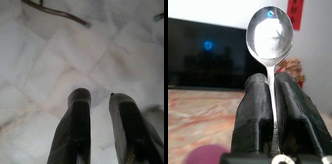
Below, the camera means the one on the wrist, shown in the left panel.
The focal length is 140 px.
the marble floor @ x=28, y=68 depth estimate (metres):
0.74
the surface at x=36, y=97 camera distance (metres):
0.71
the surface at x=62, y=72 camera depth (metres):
0.69
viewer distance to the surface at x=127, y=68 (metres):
0.64
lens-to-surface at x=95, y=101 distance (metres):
0.66
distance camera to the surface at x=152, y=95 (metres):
0.61
